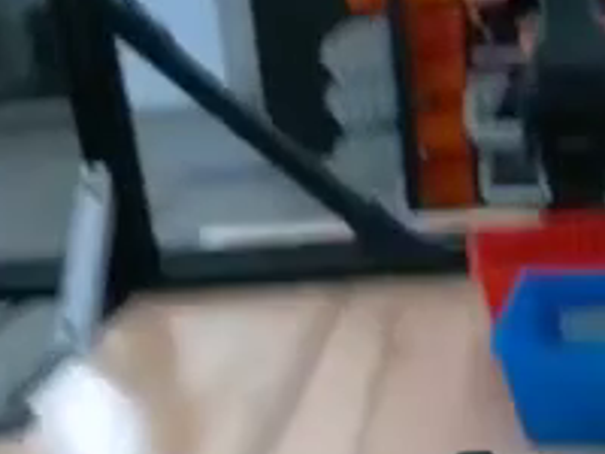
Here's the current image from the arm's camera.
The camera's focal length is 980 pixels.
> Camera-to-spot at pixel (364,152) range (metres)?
It's roughly 2.600m from the lens.
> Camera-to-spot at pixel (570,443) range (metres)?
I'd say 0.471m.
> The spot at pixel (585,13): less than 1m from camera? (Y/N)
Y
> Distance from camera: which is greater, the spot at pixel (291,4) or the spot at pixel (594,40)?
The spot at pixel (291,4), by depth.
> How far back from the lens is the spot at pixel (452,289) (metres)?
The camera is 0.719m from the spot at pixel (452,289).
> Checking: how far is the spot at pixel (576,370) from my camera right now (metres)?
Maybe 0.450m.
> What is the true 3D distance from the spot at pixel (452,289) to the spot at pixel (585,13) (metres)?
Around 0.213m.
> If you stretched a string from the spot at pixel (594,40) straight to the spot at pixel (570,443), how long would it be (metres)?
Best guess: 0.321m.
